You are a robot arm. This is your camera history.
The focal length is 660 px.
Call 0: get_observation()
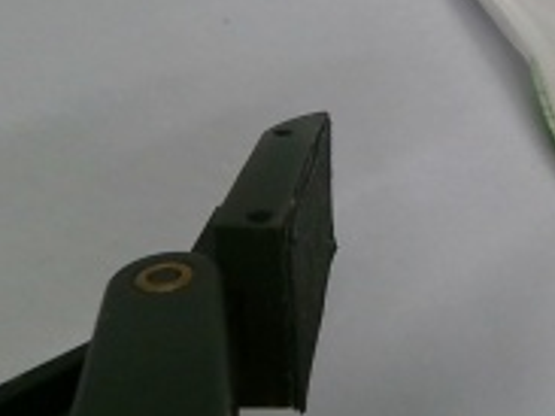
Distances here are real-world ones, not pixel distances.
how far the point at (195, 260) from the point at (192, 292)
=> They're about 6 mm apart.
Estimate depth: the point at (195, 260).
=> 79 mm.
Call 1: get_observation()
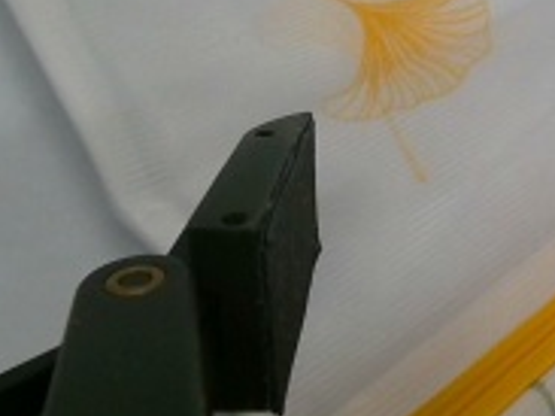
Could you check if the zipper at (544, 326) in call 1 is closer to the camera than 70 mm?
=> No
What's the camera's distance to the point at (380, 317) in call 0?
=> Its depth is about 154 mm.
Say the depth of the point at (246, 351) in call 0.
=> It's 81 mm away.
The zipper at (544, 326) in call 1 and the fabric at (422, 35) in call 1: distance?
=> Approximately 79 mm.
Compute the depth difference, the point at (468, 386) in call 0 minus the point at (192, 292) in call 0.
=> 80 mm farther.
